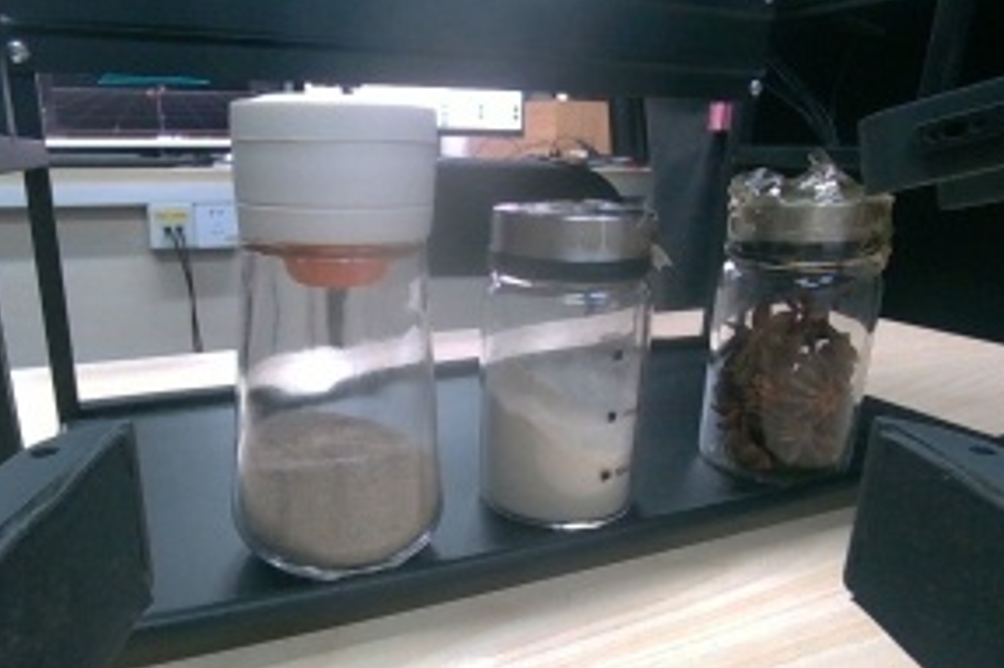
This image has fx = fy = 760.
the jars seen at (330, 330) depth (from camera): 22.4 cm
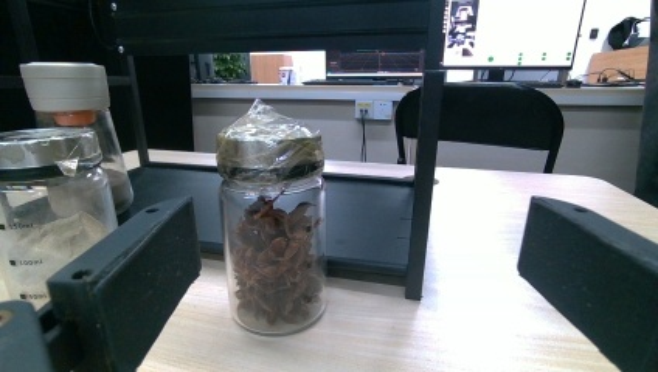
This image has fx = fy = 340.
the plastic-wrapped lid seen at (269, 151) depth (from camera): 18.4 cm
